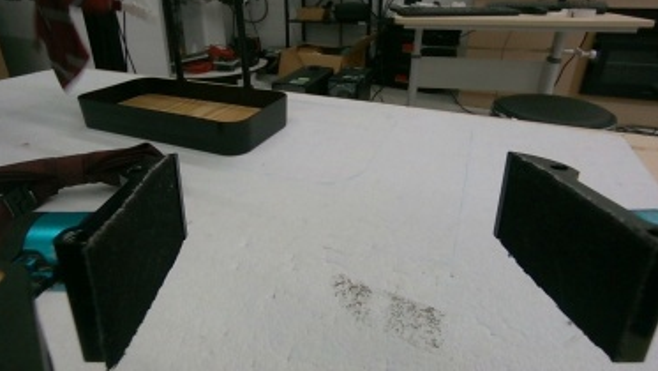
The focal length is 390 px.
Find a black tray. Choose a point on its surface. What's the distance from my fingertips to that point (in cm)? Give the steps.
Where the fingertips would meet: pixel (330, 180), depth ≈ 11.2 cm
Black tray: pixel (205, 135), depth ≈ 32.0 cm
Ahead = object depth - fingertip depth = 32.0 - 11.2 = 20.8 cm
Right of the fingertips ≈ -8.8 cm
Down from the fingertips ≈ -2.6 cm
Total distance = sqrt(ahead^2 + right^2 + down^2) = sqrt(20.8^2 + (-8.8)^2 + (-2.6)^2) = 22.7 cm
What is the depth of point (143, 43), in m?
2.117
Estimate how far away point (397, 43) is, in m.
2.758
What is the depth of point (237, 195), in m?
0.265
